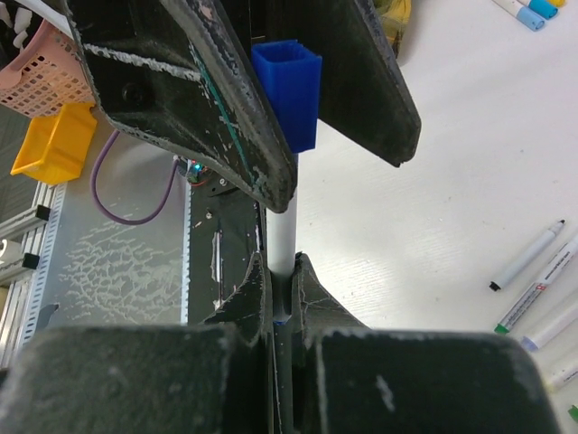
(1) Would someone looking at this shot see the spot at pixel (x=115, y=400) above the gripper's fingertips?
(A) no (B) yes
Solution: (A)
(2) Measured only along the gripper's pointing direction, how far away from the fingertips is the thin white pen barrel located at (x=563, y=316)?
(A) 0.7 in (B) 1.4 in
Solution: (B)
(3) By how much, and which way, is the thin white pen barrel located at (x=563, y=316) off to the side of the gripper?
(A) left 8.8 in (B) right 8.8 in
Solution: (B)
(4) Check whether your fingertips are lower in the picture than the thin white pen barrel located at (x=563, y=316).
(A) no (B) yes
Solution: (A)
